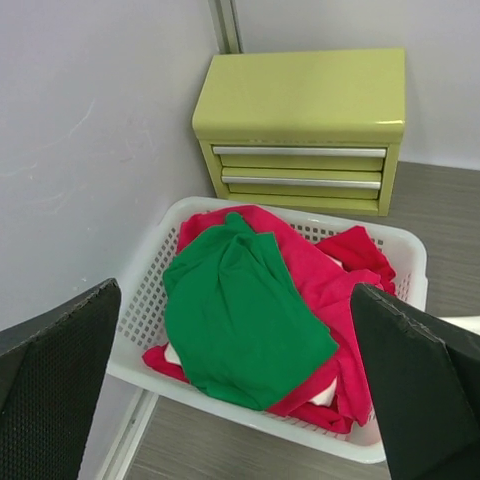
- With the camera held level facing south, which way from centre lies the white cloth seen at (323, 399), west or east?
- West
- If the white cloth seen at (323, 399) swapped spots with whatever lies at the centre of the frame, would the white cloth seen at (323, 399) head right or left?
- Left
